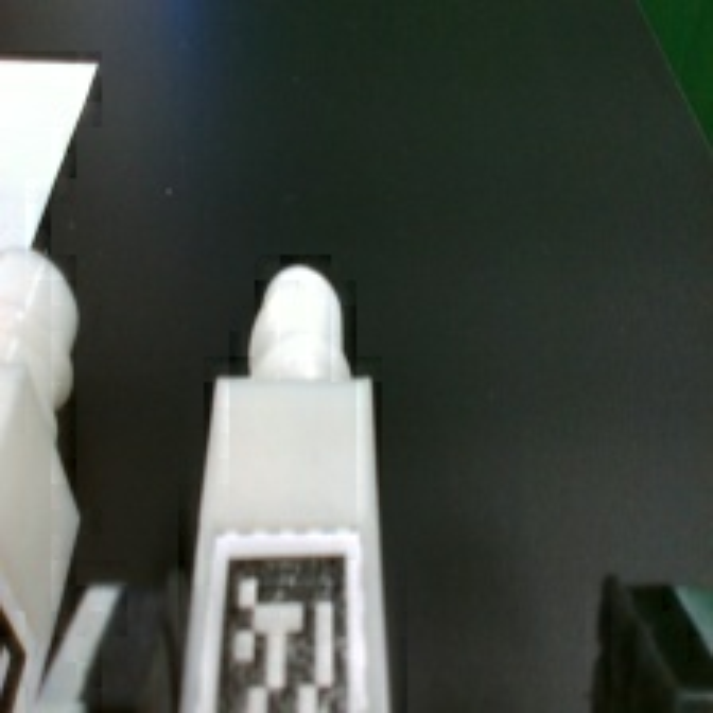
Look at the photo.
lens-to-white leg at (294, 510) distance	3.3 inches
the white leg at (294, 510) ↔ the surface at (625, 447) distance	3.7 inches
estimated depth of the surface at (479, 619)	4.4 inches
